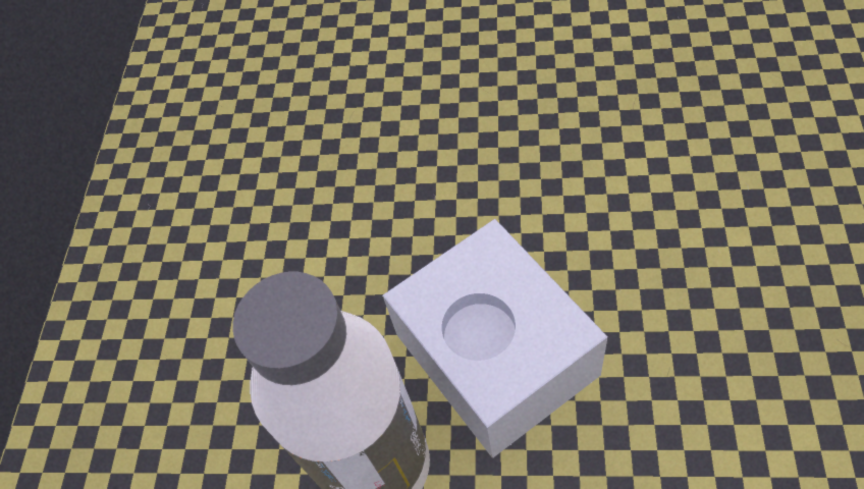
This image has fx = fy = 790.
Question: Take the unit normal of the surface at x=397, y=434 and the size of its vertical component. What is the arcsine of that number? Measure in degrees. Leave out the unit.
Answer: 0

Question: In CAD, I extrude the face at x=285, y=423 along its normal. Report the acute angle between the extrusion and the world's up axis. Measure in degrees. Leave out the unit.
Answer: 69

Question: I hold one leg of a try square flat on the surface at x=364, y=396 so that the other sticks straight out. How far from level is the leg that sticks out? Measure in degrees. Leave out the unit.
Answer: 21

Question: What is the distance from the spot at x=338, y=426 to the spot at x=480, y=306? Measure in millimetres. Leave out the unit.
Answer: 115

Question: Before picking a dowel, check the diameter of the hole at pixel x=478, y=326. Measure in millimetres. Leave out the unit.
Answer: 31

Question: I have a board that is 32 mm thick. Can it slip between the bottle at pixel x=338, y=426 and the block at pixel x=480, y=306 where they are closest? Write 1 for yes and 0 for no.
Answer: 0

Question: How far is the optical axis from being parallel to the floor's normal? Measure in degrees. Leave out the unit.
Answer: 32

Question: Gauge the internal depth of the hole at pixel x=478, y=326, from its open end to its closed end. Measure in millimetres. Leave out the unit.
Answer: 10

